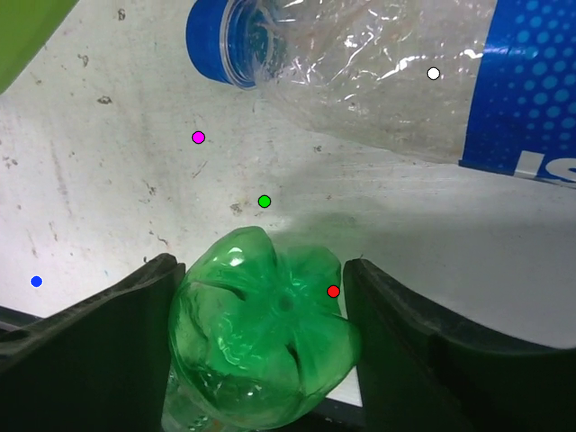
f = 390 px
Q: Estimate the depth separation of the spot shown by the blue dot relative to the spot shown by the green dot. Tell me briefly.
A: It's 117 millimeters farther away.
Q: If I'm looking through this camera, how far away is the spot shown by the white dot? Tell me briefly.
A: 87 millimeters, roughly.
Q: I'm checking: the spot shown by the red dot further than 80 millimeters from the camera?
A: yep
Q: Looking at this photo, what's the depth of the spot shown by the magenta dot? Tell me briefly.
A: Maybe 183 millimeters.
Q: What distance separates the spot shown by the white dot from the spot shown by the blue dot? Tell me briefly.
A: Around 319 millimeters.
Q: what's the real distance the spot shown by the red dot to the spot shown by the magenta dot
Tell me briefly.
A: It's about 102 millimeters.
